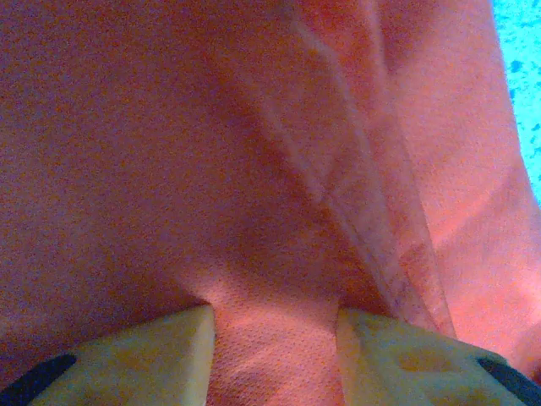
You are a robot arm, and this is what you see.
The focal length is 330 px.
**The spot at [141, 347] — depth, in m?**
That's 0.069 metres.

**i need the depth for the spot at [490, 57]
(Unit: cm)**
Around 10.2 centimetres.

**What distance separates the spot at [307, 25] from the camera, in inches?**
Looks like 3.1 inches.

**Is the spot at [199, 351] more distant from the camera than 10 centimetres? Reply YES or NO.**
NO

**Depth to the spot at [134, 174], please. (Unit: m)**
Depth: 0.077 metres.

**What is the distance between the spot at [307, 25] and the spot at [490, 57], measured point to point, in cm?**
Approximately 6.5 centimetres.

